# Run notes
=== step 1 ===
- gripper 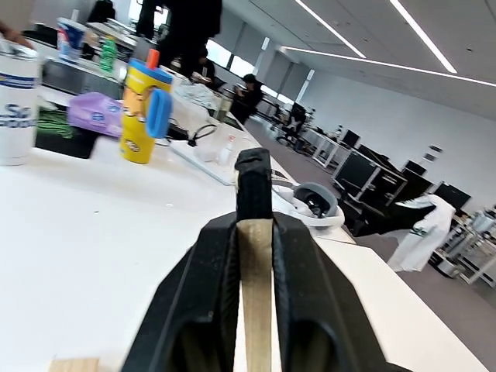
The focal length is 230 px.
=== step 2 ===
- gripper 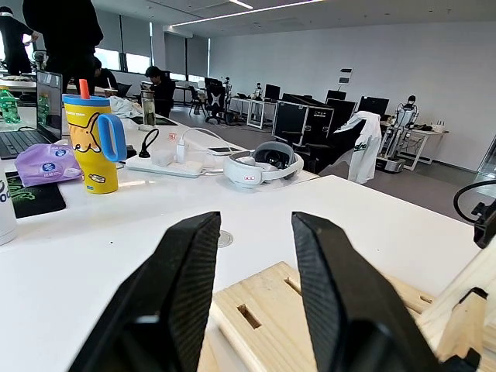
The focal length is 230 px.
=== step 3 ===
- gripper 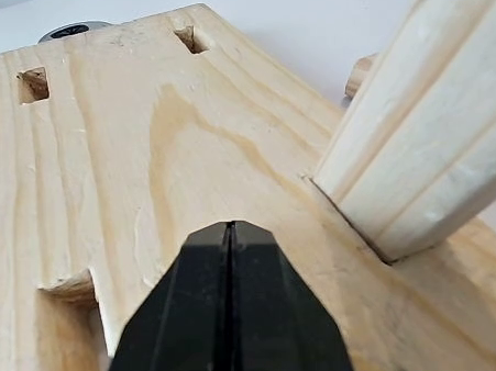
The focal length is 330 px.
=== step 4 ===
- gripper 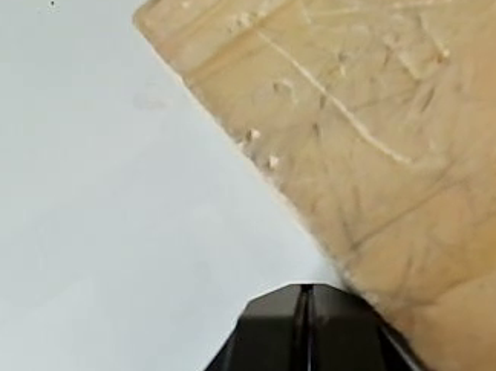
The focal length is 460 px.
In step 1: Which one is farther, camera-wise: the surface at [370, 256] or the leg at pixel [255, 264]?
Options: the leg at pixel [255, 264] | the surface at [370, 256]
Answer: the surface at [370, 256]
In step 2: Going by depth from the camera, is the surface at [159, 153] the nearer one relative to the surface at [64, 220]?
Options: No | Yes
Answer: No
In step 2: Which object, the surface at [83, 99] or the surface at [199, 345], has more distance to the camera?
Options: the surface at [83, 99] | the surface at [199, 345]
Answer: the surface at [83, 99]
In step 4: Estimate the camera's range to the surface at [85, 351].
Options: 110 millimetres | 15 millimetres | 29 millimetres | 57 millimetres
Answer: 110 millimetres
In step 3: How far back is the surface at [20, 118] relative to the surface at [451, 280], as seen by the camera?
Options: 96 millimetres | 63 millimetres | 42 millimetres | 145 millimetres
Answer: 63 millimetres
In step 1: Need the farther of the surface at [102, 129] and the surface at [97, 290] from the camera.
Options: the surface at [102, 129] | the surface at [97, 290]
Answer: the surface at [102, 129]
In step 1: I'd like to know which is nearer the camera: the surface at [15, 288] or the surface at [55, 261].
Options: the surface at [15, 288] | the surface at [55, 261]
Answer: the surface at [15, 288]
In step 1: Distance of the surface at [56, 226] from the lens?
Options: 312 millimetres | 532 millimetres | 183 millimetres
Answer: 312 millimetres
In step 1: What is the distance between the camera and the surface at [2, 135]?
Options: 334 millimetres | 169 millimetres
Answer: 334 millimetres
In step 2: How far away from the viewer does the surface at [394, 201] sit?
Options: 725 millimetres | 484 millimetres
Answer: 725 millimetres
